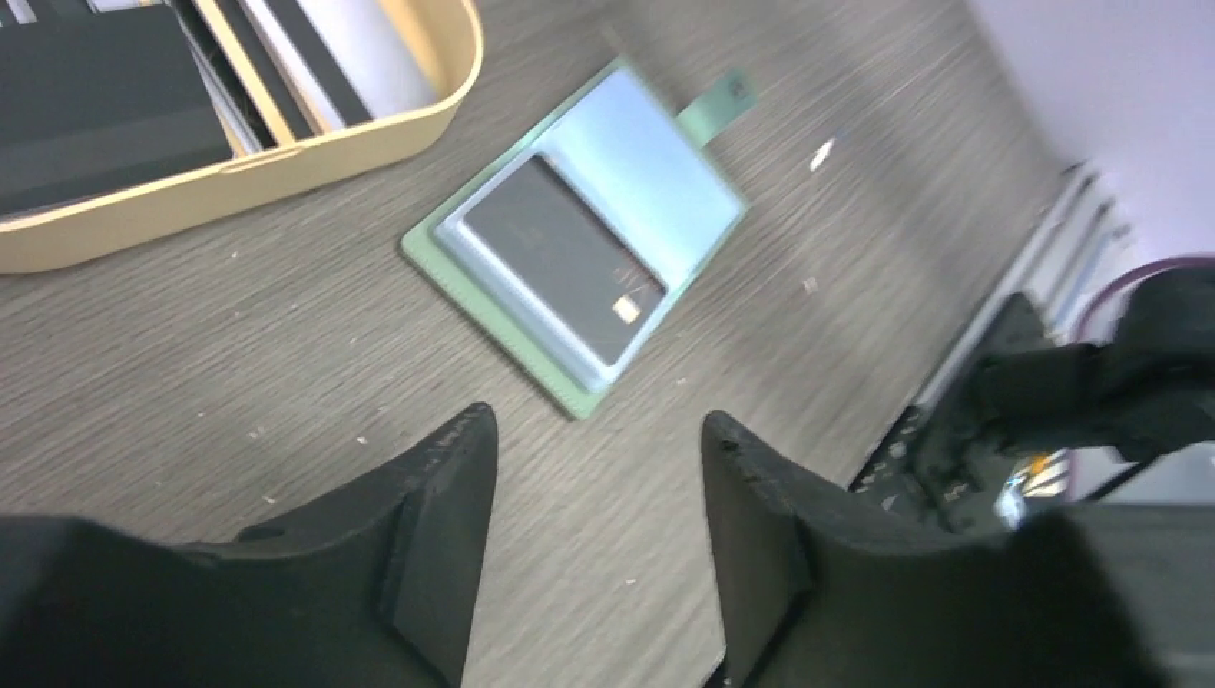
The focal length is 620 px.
<question>narrower than 6.3 cm, the card holder at 671,161? Reply YES or NO.</question>
<answer>NO</answer>
<question>Could you tell me how long the black card at 563,260 is in the real world?</question>
<answer>8.4 cm</answer>
<question>Camera distance of the black card at 563,260?</question>
<answer>26.1 cm</answer>
<question>Could you estimate how far the card holder at 671,161 is from the camera?</question>
<answer>31.3 cm</answer>
<question>How distant is the black card at 563,260 from the card holder at 671,161?</question>
<answer>9.3 cm</answer>
